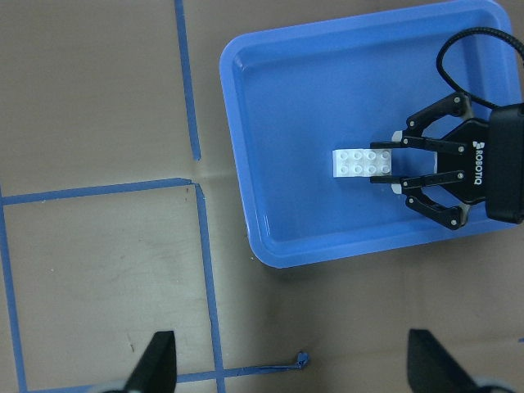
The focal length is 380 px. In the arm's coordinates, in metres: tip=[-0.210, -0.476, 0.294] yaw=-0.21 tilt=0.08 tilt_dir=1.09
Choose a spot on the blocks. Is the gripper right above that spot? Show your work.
Blocks: at (357, 163)
Where the gripper would land: (270, 237)
Offset right in the image ≈ 0.101 m
Offset up in the image ≈ 0.088 m
Image right, in the arm's axes = (cos(yaw), sin(yaw)) = (cos(-0.21), sin(-0.21)) = (0.978, -0.208)
Image up, in the arm's axes = (-sin(yaw), cos(yaw)) = (0.208, 0.978)
Move = offset right × image right + offset up × image up = 0.101 × (0.978, -0.208) + 0.088 × (0.208, 0.978) = (0.117, 0.065) m
Goal = tip + move = (-0.210, -0.476) + (0.117, 0.065) = (-0.093, -0.411) m
Distance to move = √(0.117² + 0.065²) = 0.134 m
Lined up (within 0.02 m)? 0.134 ≥ 0.02, so no
